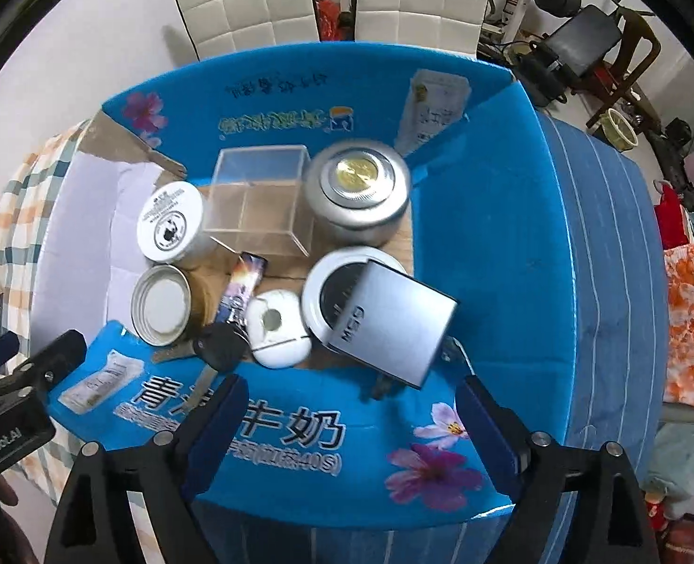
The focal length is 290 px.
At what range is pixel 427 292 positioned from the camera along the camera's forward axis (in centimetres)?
15.0

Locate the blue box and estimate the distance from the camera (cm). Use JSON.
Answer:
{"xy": [485, 271], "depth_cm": 15.5}

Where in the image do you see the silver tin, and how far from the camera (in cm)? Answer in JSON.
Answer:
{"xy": [357, 192], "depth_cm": 16.9}

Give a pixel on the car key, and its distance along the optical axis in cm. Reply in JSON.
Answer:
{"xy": [220, 349], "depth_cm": 18.0}

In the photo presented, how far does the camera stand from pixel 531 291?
0.402 feet

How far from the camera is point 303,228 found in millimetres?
192

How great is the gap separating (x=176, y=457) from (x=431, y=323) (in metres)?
0.131

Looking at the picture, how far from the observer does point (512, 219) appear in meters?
0.137

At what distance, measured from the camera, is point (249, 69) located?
150 millimetres

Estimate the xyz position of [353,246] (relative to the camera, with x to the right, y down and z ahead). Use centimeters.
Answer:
(0.4, -2.5, 19.7)

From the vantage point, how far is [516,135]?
0.132 meters

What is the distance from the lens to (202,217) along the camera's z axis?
0.627ft

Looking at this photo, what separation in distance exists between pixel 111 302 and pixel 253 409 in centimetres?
17.2

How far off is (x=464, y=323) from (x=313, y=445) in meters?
0.114

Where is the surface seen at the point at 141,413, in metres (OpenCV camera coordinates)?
(-0.130, 0.080, 0.133)

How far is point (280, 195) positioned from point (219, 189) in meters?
0.060

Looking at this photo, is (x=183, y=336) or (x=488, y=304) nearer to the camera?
(x=488, y=304)

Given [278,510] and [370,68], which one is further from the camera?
[370,68]

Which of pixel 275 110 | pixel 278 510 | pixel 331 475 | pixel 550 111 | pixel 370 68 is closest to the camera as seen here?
pixel 278 510

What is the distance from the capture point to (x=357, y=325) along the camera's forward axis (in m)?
0.149
